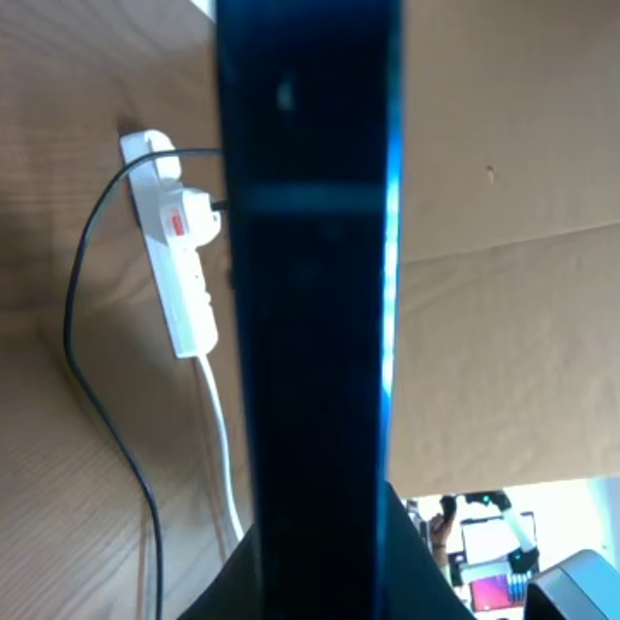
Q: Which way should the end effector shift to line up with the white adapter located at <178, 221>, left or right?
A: left
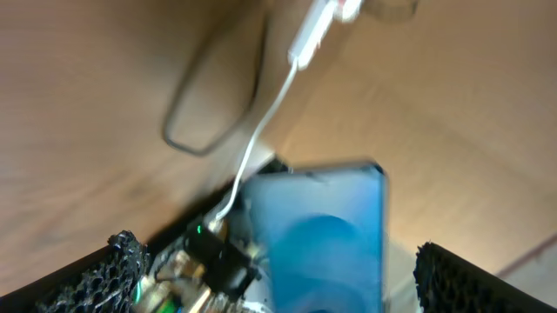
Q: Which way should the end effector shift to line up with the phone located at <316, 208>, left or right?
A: right
